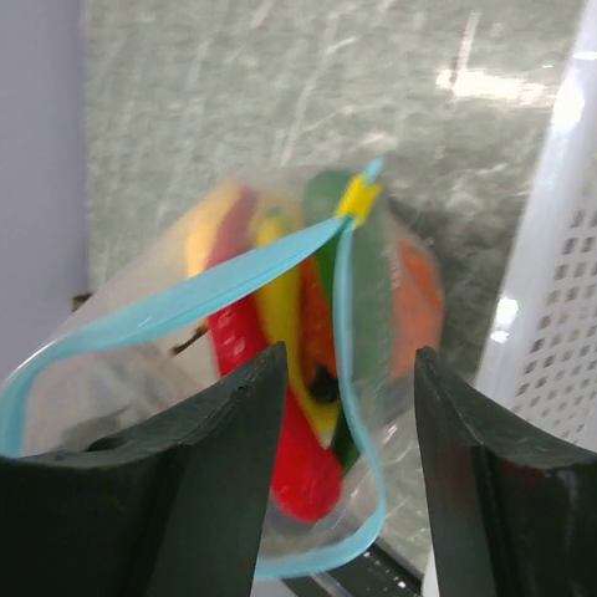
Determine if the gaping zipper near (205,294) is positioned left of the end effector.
Yep
